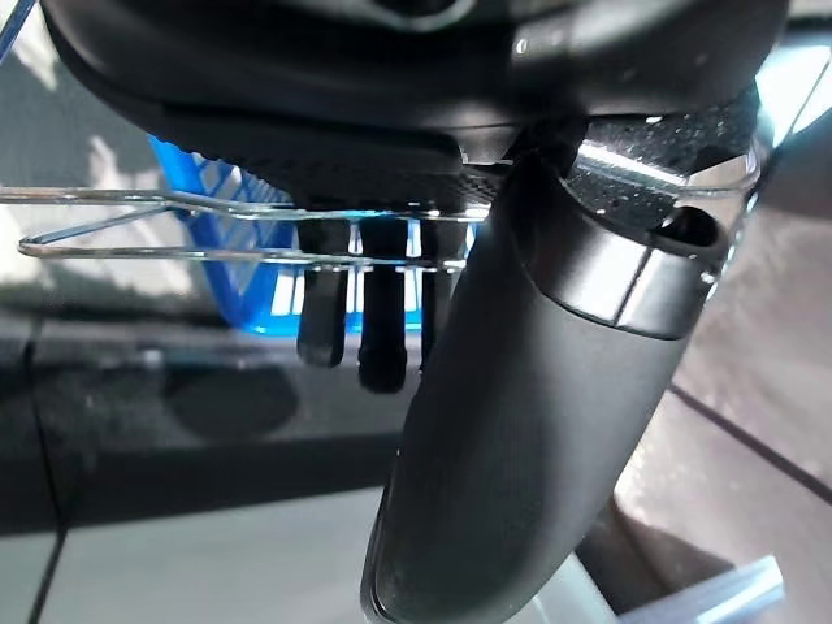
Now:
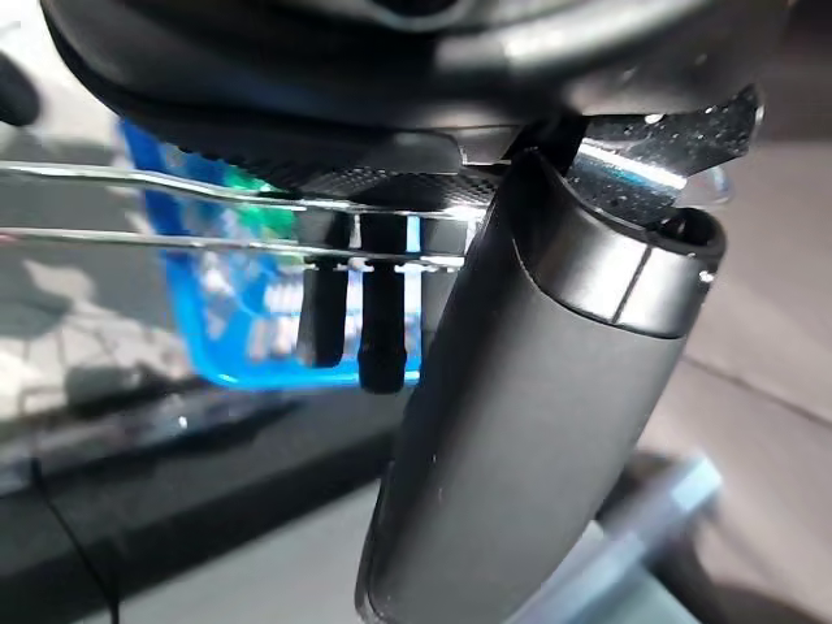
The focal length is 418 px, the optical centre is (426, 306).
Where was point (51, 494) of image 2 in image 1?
[35, 384]
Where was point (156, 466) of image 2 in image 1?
[154, 390]
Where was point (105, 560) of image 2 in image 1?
[67, 478]
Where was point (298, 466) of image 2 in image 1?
[297, 445]
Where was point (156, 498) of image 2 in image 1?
[141, 427]
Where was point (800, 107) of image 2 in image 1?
out of view
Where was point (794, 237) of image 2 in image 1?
out of view
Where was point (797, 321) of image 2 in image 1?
out of view
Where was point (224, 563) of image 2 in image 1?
[186, 525]
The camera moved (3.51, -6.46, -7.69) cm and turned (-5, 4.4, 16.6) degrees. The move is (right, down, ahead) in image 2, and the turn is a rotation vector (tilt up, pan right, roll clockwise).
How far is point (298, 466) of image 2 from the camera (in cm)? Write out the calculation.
Match in image 1: (297, 445)
Lens distortion: small
Without the rotation = (297, 445) rotated by (5, -4.4, -16.6) degrees = (306, 444)
Shift in y = 444 − 466 = -22 px
Pixels from centre = 444 − 306 = 138 px
Depth = (focal length × move down − pixels from centre × move ahead) ÷ shift = (418 × (-6.46) − 138 × (-7.69)) ÷ (-22) = (-2700.28 − (-1061.22)) ÷ (-22) = -1639.06 ÷ (-22) = 74.5 cm
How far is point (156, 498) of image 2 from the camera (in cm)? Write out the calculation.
Match in image 1: (141, 427)
Lens distortion: small
Without the rotation = (141, 427) rotated by (5, -4.4, -16.6) degrees = (145, 476)
Shift in y = 476 − 498 = -22 px
Pixels from centre = 476 − 306 = 170 px
Depth = (focal length × move down − pixels from centre × move ahead) ÷ shift = (418 × (-6.46) − 170 × (-7.69)) ÷ (-22) = (-2700.28 − (-1307.3)) ÷ (-22) = -1392.98 ÷ (-22) = 63.3 cm
